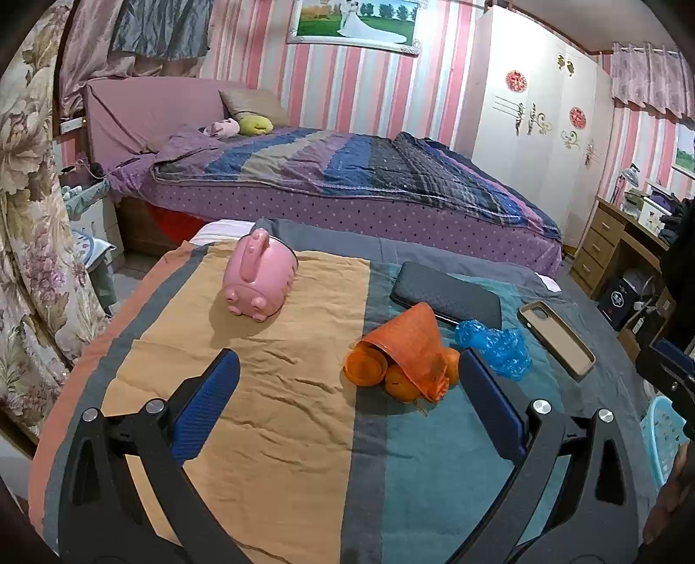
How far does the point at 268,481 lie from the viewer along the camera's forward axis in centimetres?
14.2

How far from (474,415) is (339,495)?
145mm

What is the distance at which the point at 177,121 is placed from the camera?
132.7 centimetres

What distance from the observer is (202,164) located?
2.890 ft

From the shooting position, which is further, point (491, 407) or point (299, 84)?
point (299, 84)

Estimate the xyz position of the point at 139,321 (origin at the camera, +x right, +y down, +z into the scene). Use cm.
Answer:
(-23.1, 5.0, 23.0)

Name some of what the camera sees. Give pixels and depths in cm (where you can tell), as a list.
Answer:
- pink pig-shaped mug [258, 277]: 25.0 cm
- orange net bag [408, 342]
- orange lid [365, 368]: 23.1 cm

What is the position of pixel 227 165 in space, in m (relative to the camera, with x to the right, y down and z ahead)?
(-0.450, -0.417, 0.881)

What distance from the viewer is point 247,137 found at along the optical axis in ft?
4.484

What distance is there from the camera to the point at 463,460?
170 mm

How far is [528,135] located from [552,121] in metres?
0.332

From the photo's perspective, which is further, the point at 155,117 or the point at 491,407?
the point at 155,117

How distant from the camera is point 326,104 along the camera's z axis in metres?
2.299

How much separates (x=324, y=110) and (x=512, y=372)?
9.124ft

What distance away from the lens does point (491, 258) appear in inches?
34.45

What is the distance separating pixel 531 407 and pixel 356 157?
1103 mm

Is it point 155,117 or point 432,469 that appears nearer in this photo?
point 432,469

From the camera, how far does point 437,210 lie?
82.0 centimetres
